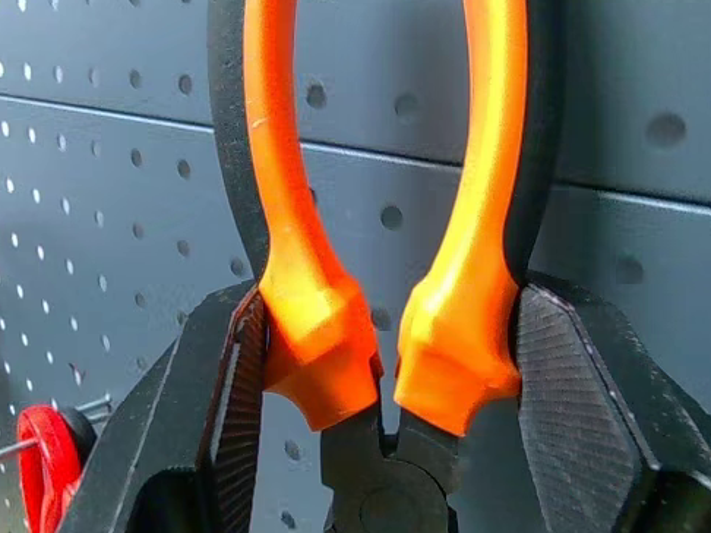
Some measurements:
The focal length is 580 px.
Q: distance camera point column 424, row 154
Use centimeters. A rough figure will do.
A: 12 centimeters
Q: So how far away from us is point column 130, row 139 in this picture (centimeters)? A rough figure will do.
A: 18 centimeters
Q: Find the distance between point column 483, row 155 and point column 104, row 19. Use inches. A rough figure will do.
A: 6 inches
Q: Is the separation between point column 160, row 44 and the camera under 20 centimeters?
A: yes
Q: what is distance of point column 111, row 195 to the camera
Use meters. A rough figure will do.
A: 0.19 meters
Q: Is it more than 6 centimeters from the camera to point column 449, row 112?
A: yes
